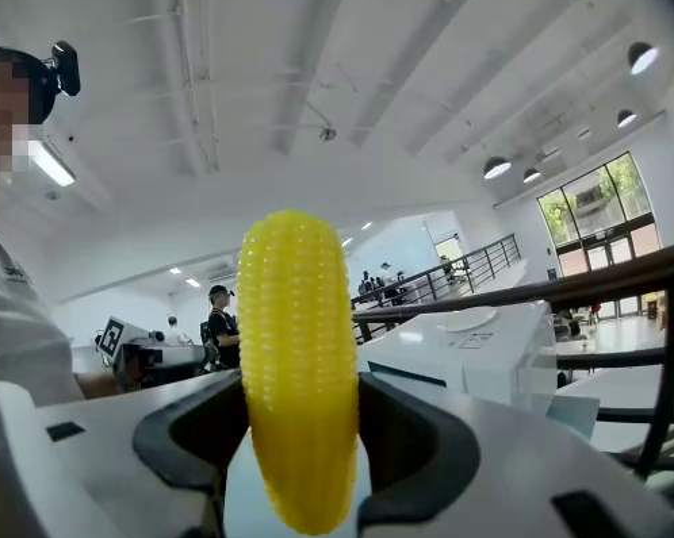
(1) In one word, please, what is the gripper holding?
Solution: Corn
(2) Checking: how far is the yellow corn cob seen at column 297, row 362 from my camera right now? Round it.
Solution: about 7 cm
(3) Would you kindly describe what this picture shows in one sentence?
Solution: A gripper with dark fingers holds a yellow corn cob upright in a bright indoor space with a white ceiling, dark railings, large windows and several people in the background.
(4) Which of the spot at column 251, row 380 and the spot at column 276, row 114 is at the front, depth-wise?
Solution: the spot at column 251, row 380
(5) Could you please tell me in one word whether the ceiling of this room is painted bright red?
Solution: White
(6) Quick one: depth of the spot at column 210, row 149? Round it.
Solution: about 208 cm
